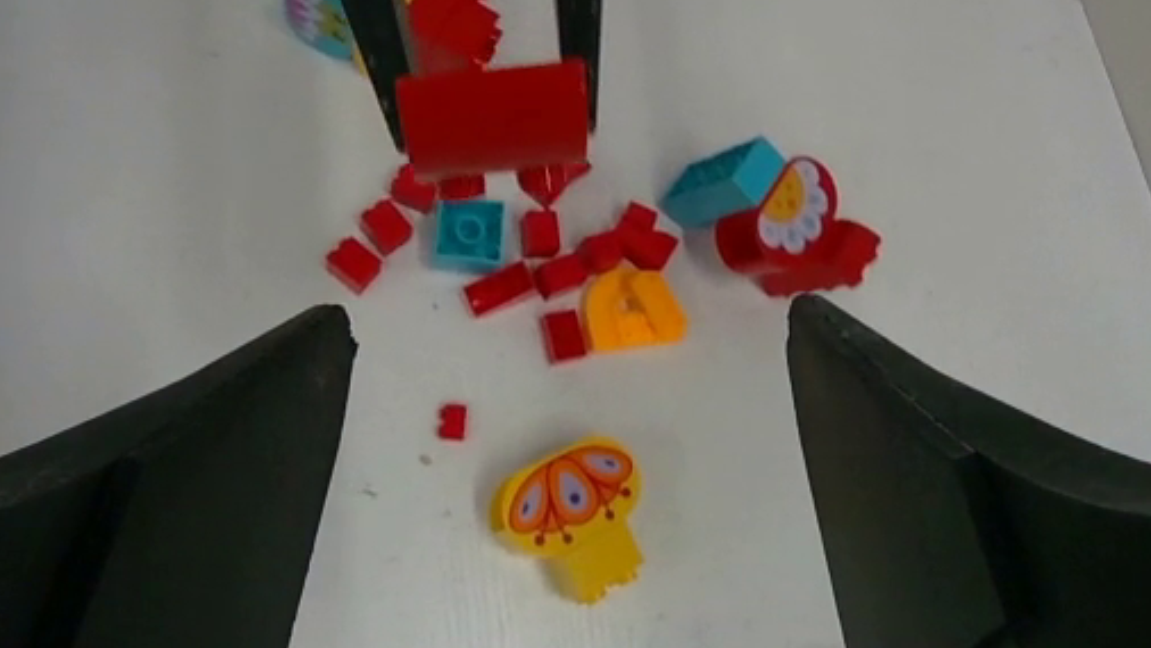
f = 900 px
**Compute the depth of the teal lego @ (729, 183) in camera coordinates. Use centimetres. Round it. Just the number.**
42

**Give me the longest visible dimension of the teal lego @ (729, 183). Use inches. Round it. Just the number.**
3

